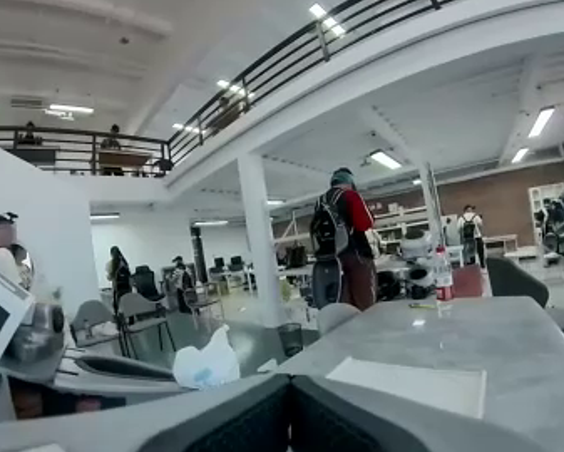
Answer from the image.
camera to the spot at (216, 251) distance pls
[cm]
538.1 centimeters.

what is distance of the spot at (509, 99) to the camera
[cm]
262.7 centimeters.

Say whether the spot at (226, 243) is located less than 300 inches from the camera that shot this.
Yes.

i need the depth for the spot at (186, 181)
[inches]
178.0 inches.

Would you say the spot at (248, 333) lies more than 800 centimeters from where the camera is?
No.

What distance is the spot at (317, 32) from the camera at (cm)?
272.7 centimeters.

